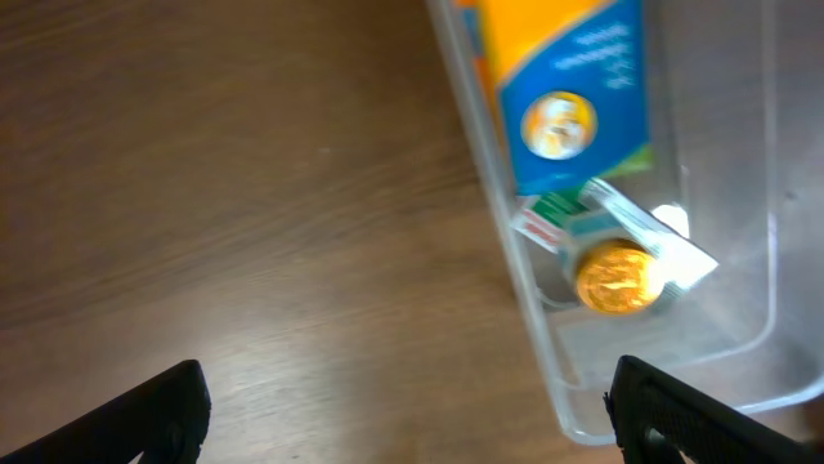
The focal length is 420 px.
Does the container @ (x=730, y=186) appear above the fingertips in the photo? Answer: Yes.
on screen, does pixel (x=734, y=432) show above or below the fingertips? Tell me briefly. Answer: Pixel (x=734, y=432) appears below the fingertips in the image.
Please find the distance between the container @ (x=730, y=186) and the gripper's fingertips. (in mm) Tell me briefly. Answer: About 279 millimeters from the container.
